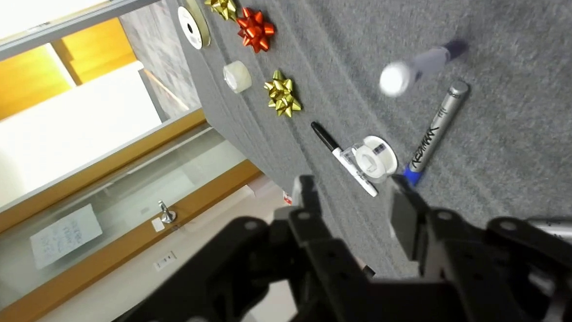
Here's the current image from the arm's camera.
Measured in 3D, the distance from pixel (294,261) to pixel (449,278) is 0.04 m.
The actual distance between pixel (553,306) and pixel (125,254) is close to 2.68 m.
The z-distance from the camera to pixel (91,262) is 2.45 m.
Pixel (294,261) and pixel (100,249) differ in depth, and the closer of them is pixel (294,261).
